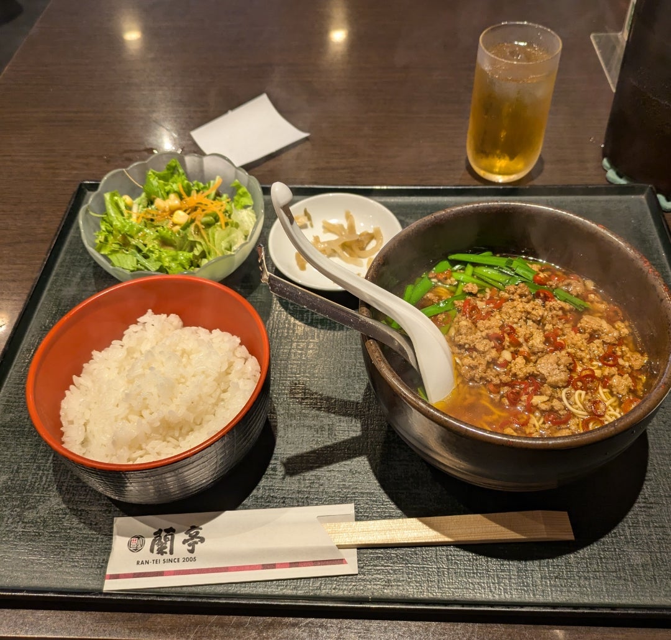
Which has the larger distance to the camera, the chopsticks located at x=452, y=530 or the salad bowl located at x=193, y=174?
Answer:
The salad bowl, it's more distant.
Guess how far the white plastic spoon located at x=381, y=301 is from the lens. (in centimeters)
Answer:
37.2 cm.
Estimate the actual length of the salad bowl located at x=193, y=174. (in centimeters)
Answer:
It's about 11.7 cm long.
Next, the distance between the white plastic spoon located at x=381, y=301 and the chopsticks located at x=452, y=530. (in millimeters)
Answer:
It's about 111 mm.
